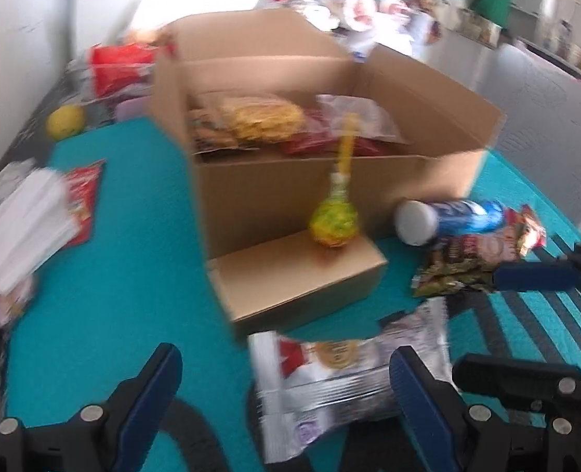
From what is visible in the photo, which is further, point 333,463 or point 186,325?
point 186,325

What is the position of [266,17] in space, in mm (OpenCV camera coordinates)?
(-37, -369, 445)

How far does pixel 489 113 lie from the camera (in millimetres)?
228

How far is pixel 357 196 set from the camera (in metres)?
0.20

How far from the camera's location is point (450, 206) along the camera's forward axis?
229 millimetres

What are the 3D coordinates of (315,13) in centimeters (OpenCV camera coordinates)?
(5.2, -44.6, 52.4)

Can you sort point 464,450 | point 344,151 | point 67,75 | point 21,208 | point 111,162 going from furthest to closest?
point 67,75, point 111,162, point 21,208, point 344,151, point 464,450

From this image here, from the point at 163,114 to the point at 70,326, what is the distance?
150 mm

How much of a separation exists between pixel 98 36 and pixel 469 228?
661 mm

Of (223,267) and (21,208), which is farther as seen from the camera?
(21,208)

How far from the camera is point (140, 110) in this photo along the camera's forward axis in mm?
382

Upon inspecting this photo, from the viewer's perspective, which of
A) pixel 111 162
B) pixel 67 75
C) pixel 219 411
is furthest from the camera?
pixel 67 75

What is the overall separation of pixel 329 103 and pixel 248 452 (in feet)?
1.01

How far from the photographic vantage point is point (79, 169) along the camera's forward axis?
291 mm

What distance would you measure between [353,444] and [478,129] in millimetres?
263

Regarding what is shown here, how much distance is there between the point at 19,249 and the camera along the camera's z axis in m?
0.18

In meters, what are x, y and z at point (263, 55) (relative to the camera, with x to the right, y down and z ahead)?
(-0.030, -0.215, 0.335)

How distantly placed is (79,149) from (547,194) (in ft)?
2.55

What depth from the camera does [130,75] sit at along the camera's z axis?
1.222 feet

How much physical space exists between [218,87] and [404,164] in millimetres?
248

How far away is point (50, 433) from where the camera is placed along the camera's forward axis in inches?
2.12

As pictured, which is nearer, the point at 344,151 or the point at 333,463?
the point at 333,463

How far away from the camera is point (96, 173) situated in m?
0.28
